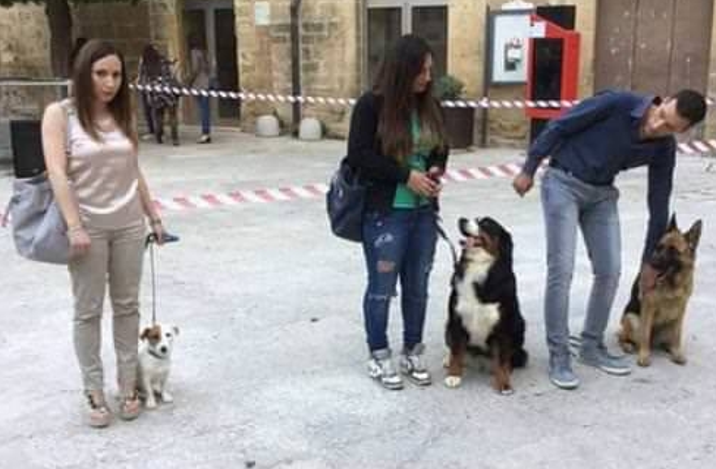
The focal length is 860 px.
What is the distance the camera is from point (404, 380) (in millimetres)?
4237

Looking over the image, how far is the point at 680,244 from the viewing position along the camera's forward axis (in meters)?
4.13

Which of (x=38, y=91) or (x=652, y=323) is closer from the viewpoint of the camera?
(x=652, y=323)

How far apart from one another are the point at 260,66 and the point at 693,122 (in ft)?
39.9

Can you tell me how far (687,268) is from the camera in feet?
13.7

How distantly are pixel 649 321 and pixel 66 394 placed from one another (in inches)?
113

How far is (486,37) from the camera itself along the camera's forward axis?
12488 mm

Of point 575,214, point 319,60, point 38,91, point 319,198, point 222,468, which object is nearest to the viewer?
point 222,468

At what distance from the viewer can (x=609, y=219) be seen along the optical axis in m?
4.08

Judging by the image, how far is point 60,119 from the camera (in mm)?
3377

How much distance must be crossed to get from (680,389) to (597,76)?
28.4 ft

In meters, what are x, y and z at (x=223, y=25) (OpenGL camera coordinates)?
(-2.44, 3.80, -15.81)

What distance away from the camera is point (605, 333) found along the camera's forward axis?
15.6 ft

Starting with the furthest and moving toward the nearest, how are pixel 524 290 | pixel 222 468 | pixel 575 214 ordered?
pixel 524 290
pixel 575 214
pixel 222 468

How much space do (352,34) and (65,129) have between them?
11.1m

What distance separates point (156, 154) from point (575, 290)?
842cm

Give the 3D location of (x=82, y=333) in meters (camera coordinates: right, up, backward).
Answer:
(-1.15, -0.41, -3.67)

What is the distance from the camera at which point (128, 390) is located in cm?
387

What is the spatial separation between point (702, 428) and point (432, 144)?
170cm

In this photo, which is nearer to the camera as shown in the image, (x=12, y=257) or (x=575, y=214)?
(x=575, y=214)

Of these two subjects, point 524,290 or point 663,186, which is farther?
point 524,290

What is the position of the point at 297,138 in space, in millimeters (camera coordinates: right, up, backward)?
(-1022, 1620, -14611)

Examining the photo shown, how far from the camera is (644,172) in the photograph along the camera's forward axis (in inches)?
416
